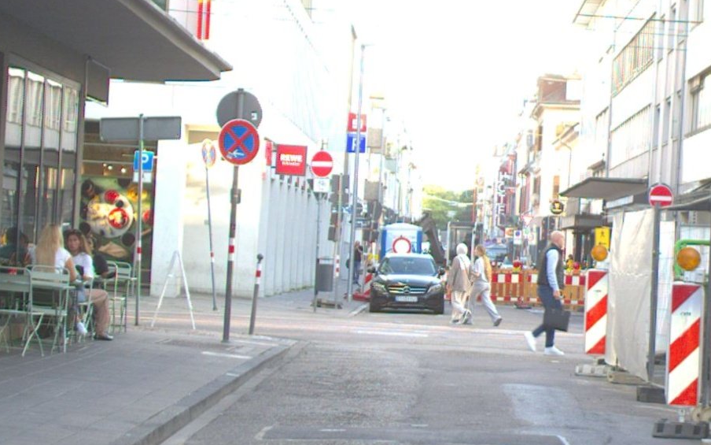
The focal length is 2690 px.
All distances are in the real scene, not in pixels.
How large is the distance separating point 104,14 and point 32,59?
1277mm

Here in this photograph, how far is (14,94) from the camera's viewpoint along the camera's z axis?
28492mm

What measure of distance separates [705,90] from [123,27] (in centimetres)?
5170

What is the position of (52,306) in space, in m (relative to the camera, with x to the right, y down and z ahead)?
(-3.30, 0.91, 29.53)

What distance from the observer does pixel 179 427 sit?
2031 cm

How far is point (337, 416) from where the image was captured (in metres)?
22.7

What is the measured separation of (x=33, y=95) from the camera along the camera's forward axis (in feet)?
94.3

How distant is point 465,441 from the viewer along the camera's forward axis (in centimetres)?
2030

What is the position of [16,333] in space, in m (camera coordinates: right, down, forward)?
(-3.56, 1.16, 28.50)

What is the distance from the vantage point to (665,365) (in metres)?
27.4

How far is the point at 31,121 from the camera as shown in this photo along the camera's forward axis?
1128 inches

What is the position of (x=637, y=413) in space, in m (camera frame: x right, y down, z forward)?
(2.64, 1.78, 25.17)

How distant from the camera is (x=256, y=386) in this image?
26929 millimetres

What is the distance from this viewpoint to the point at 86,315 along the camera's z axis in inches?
1148
